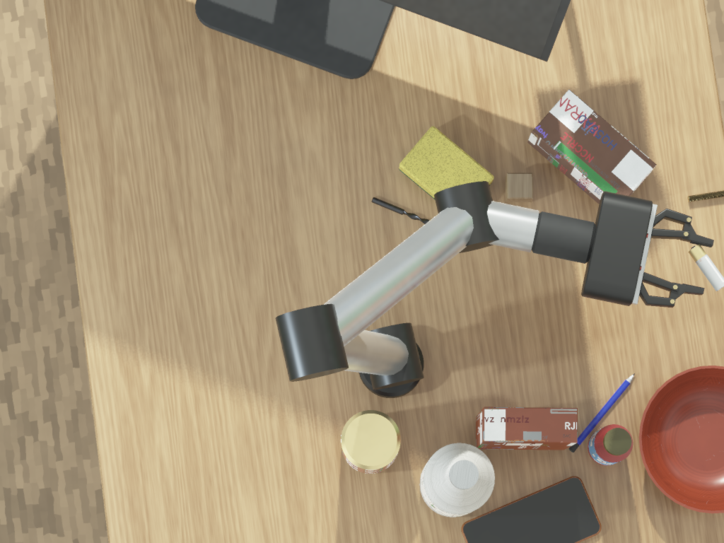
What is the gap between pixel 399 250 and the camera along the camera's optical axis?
97.35 inches

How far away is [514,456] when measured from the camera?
2.872 metres

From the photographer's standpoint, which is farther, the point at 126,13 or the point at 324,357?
the point at 126,13

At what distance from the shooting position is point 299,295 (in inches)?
113.91

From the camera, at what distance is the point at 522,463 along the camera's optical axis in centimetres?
287.1

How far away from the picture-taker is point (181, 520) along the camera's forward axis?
286.3cm

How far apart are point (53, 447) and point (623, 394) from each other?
47.27 inches

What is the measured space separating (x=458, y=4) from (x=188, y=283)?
467 mm

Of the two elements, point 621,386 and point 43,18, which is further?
point 43,18

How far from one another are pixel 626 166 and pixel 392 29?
325 millimetres

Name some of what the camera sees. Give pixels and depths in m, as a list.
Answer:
- bottle (457, 480): 2.569 m
- phone (539, 517): 2.856 m

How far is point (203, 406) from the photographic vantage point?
2.878 meters

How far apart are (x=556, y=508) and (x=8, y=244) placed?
1.275m

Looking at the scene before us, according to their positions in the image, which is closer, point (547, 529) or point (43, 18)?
point (547, 529)

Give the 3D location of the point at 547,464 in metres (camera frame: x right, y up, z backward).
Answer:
(0.213, -0.221, -2.871)

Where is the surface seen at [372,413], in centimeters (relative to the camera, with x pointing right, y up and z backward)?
(1.2, -15.7, -275.5)

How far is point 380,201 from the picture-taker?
9.514ft

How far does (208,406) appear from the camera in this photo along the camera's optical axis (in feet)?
9.442
